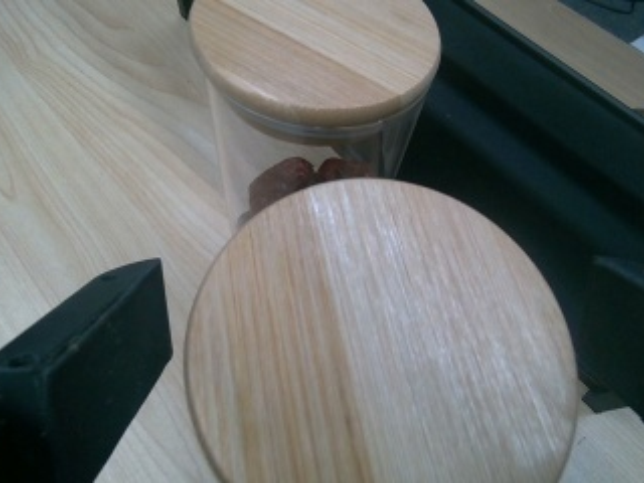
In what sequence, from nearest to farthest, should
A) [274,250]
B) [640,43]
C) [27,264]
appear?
1. [274,250]
2. [27,264]
3. [640,43]

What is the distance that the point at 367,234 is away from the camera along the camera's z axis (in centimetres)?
9.7

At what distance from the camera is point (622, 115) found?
0.34 metres

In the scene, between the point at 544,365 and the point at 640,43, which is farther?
the point at 640,43

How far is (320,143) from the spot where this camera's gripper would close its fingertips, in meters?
0.04

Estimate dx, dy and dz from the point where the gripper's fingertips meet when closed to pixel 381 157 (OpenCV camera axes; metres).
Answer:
(0.008, -0.034, 0.030)

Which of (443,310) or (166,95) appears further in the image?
(166,95)

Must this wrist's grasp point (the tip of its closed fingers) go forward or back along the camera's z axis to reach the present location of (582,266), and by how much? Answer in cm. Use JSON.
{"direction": "forward", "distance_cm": 15.2}

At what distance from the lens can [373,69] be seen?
0.422ft

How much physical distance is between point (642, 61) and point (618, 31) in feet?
5.15

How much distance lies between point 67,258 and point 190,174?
0.296ft

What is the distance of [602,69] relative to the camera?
39.4 centimetres

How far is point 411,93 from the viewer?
0.13 m

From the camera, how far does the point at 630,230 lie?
0.934 ft

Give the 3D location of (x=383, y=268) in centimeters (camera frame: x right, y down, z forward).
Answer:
(1.3, 0.6, 9.3)

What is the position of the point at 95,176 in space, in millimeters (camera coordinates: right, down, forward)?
(-148, -43, 288)

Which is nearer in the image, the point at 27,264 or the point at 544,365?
the point at 544,365

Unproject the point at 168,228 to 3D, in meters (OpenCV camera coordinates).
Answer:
(-0.094, -0.008, 0.270)

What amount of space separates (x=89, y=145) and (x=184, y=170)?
6.9cm

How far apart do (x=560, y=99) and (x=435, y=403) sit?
35.4 centimetres

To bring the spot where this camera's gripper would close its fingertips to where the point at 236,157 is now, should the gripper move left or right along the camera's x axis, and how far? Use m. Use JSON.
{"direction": "left", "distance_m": 0.040}

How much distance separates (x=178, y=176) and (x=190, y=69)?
0.365 feet

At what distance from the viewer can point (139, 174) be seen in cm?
29.2

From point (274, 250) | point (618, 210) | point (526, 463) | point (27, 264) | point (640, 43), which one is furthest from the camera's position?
point (640, 43)

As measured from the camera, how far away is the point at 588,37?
41.9cm

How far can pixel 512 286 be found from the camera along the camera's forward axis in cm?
9.2

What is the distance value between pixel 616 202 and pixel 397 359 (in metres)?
0.29
